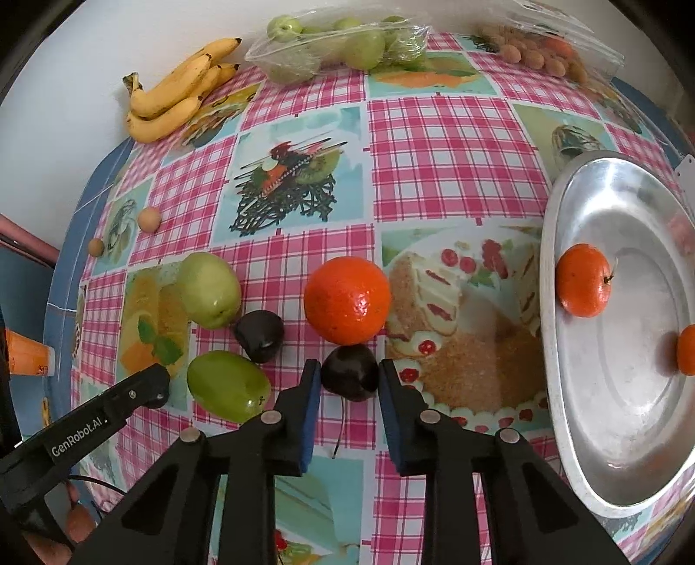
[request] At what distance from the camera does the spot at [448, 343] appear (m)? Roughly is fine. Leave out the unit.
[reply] 0.13
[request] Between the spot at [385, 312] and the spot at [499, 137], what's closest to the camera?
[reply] spot at [385, 312]
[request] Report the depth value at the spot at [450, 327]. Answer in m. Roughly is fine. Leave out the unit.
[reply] 0.13
